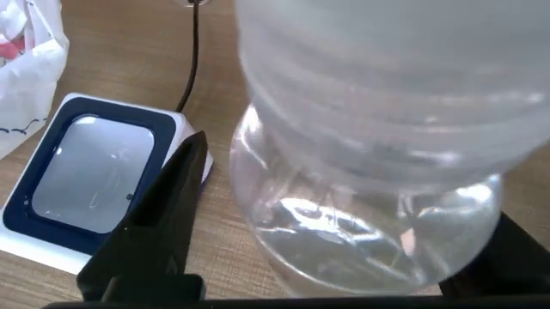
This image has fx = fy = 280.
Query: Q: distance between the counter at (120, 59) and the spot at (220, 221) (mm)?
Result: 220 millimeters.
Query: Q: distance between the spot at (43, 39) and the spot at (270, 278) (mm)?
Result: 258 millimeters.
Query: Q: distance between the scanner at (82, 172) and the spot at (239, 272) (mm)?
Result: 121 millimeters.
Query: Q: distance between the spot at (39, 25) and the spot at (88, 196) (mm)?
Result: 165 millimeters.
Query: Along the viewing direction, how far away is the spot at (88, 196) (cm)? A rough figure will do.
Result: 17 centimeters.
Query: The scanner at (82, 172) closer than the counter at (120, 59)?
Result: Yes.
